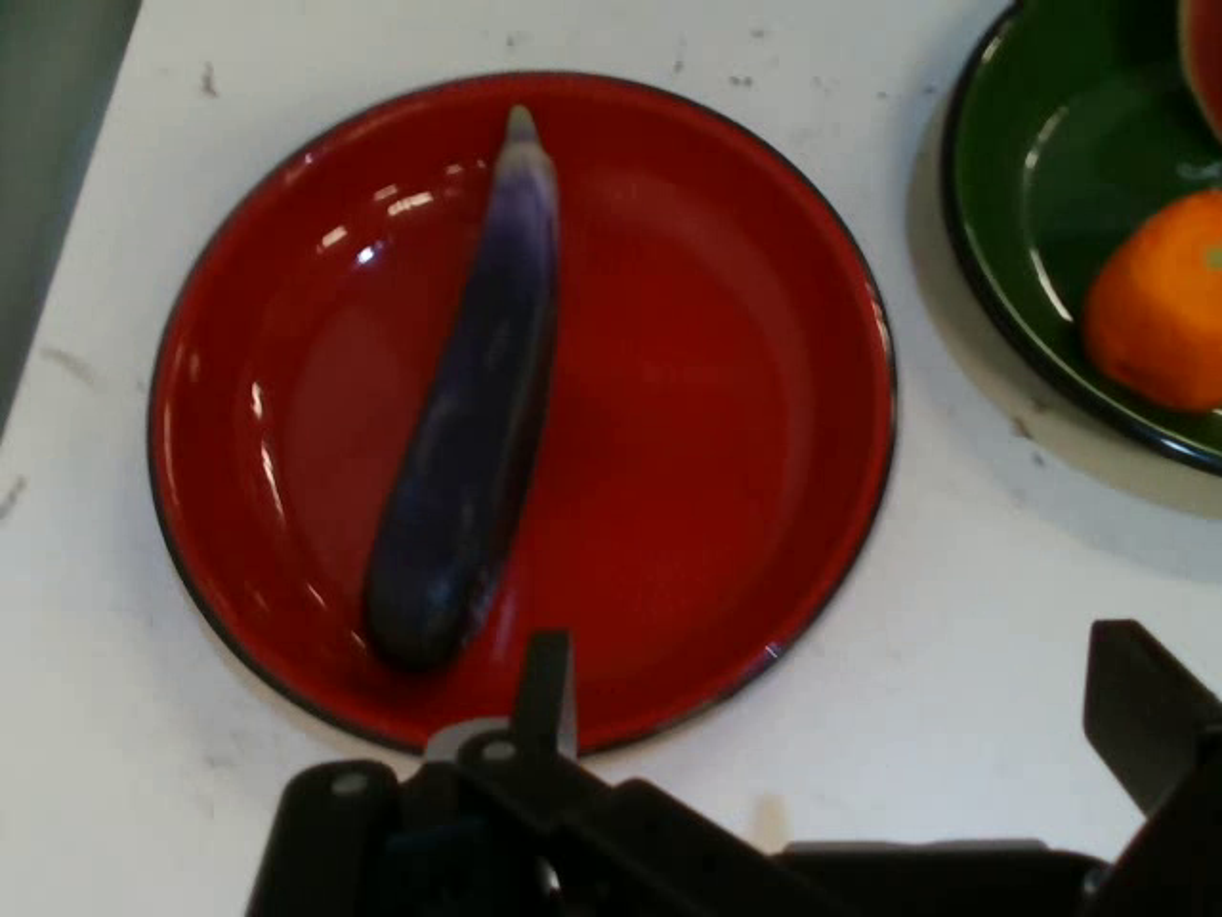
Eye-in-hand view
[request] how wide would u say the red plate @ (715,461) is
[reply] 0.239 meters
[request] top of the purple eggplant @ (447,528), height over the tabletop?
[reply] 0.040 meters
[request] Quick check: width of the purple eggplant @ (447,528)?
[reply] 0.040 meters
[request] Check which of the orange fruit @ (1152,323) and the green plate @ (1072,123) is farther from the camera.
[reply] the green plate
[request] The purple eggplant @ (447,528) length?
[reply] 0.170 meters
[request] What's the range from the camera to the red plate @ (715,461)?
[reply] 0.395 meters
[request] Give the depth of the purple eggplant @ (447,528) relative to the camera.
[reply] 0.353 meters
